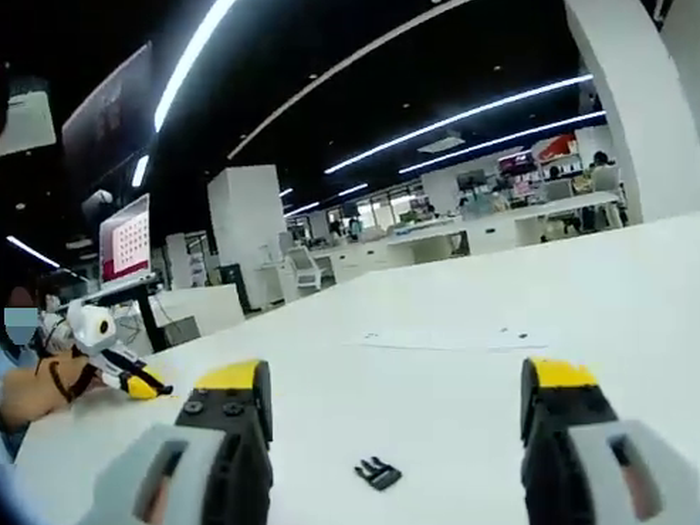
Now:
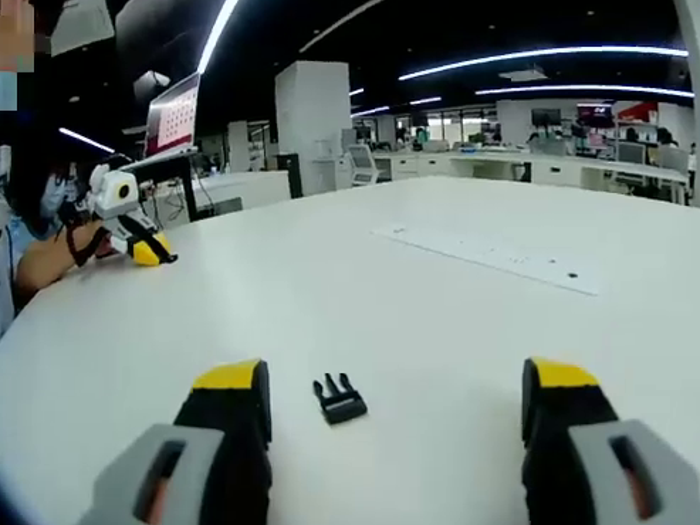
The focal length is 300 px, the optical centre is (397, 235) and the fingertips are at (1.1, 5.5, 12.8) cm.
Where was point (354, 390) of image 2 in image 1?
[387, 464]
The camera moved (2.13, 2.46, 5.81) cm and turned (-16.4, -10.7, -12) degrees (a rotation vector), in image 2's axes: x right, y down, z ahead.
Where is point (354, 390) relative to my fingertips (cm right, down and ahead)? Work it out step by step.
In image 1: (387, 464)
Lens distortion: too large to triangulate
Depth ~ 12.8 cm
Right of the camera ~ -2.0 cm
Down from the camera ~ 7.4 cm
Offset = (right, down, depth) - fingertips = (-2.0, 7.4, 12.8) - (1.1, 5.5, 12.8) = (-3.1, 1.9, 0.0) cm
Would the fingertips close on that exact spot? no
